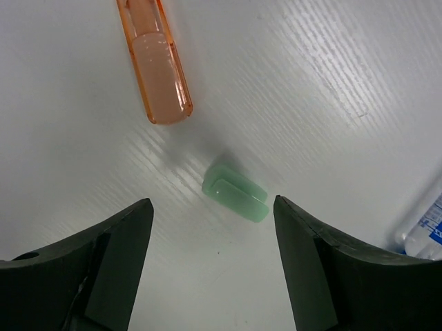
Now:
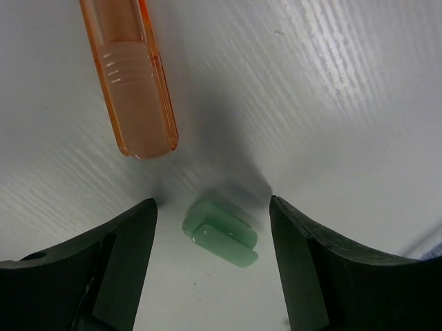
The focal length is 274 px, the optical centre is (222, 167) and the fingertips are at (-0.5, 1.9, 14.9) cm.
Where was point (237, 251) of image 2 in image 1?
[249, 204]
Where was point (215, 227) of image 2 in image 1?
[229, 183]
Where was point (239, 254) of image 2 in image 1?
[252, 207]
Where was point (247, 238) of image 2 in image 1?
[258, 194]
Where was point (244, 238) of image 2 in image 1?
[255, 193]
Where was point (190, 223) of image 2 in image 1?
[207, 181]
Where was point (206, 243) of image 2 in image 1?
[222, 197]
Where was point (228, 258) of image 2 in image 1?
[241, 213]
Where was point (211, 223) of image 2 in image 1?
[225, 179]
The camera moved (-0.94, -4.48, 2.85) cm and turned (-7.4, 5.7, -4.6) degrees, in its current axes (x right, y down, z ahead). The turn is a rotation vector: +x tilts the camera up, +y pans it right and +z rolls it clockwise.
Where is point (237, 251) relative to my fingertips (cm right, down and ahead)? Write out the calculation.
In image 1: (249, 204)
Lens distortion: small
Without the rotation = (249, 204) rotated by (7.4, -5.7, 4.6) degrees = (220, 169)
Disparity in y = 169 - 251 = -82 px
Pixels from centre = 169 - 167 = 2 px
Depth = (focal length * move down - pixels from centre * move ahead) / disparity = (274 * (-4.48) - 2 * 2.85) / (-82) = (-1227.52 - 5.7) / (-82) = -1233.22 / (-82) = 15.0 cm
Right of the camera = (x - centre x) * depth / focal length = (237 - 222) * 15.0 / 274 = 0.8 cm
Down from the camera = (y - centre y) * depth / focal length = (251 - 167) * 15.0 / 274 = 4.6 cm
From the fingertips = (right, down, depth) - fingertips = (0.8, 4.6, 15.0) - (-0.5, 1.9, 14.9) = (1.3, 2.7, 0.1) cm
Is that point where the fingertips would close? no
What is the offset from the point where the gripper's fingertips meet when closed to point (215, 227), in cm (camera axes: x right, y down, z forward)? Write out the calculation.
In image 1: (229, 183)
Lens distortion: small
Without the rotation = (229, 183) rotated by (7.4, -5.7, 4.6) degrees = (202, 147)
Disparity in y = 147 - 227 = -80 px
Pixels from centre = 147 - 167 = -20 px
Depth = (focal length * move down - pixels from centre * move ahead) / disparity = (274 * (-4.48) - (-20) * 2.85) / (-80) = (-1227.52 - (-57)) / (-80) = -1170.52 / (-80) = 14.6 cm
Right of the camera = (x - centre x) * depth / focal length = (215 - 222) * 14.6 / 274 = -0.4 cm
Down from the camera = (y - centre y) * depth / focal length = (227 - 167) * 14.6 / 274 = 3.2 cm
From the fingertips = (right, down, depth) - fingertips = (-0.4, 3.2, 14.6) - (-0.5, 1.9, 14.9) = (0.1, 1.3, -0.3) cm
Is that point where the fingertips would close? yes
